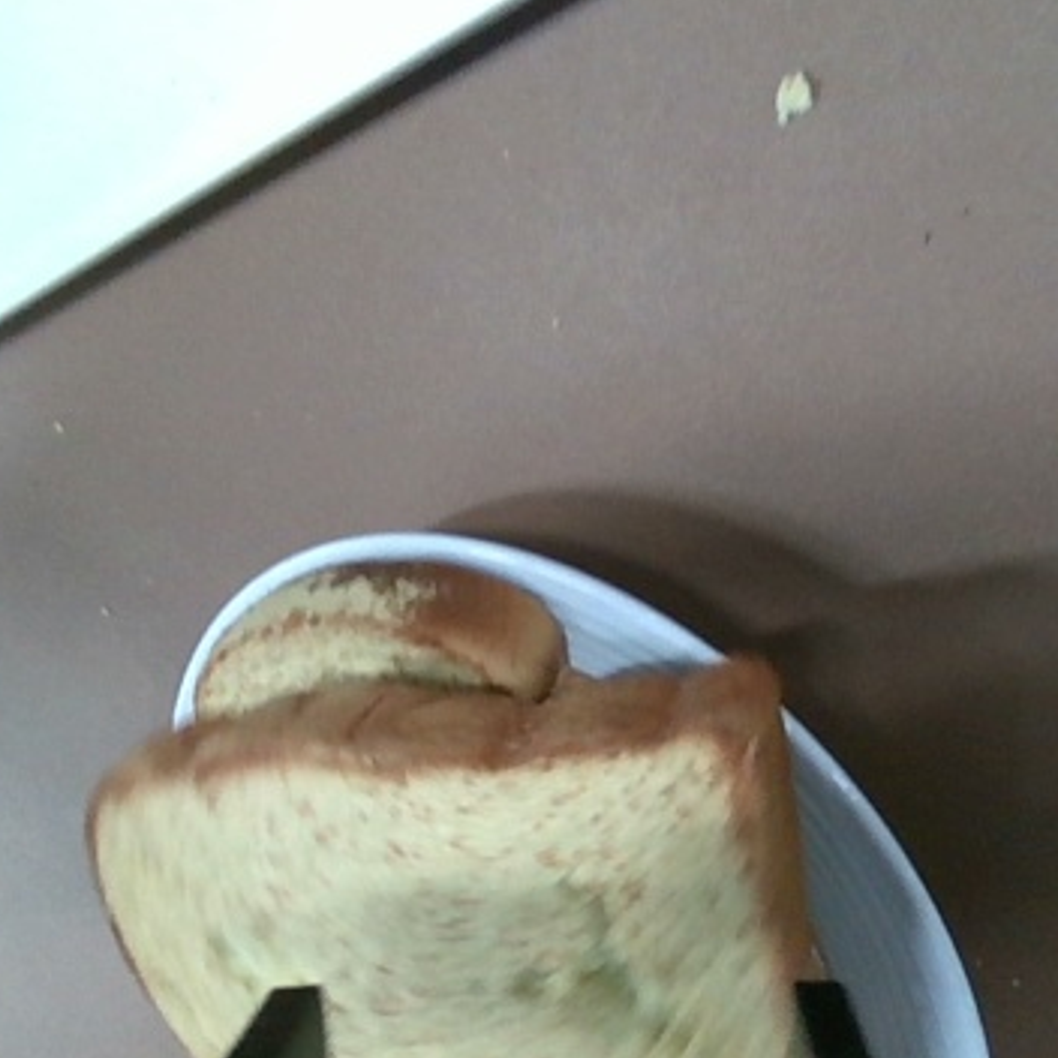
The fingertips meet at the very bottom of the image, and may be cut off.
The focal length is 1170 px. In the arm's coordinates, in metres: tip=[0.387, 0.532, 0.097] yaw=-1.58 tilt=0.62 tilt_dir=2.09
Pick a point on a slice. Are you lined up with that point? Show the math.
Slice: pixel (545, 909)
Where the gripper would land if lowered straight down: (562, 1024)
Gap right in the image: about -0.003 m
Gap up in the image: about 0.018 m
Image right, in the arm's axes = (cos(yaw), sin(yaw)) = (cos(-1.58), sin(-1.58)) = (-0.009, -1.000)
Image up, in the arm's axes = (-sin(yaw), cos(yaw)) = (1.000, -0.009)
Move = gap right * image right + gap up * image up = -0.003 * (-0.009, -1.000) + 0.018 * (1.000, -0.009) = (0.018, 0.003) m
New position = tip + move = (0.387, 0.532) + (0.018, 0.003) = (0.405, 0.535) m
Length of the move = sqrt(0.018^2 + 0.003^2) = 0.018 m
Lined up (within 0.02 m)? 0.018 < 0.02, so yes
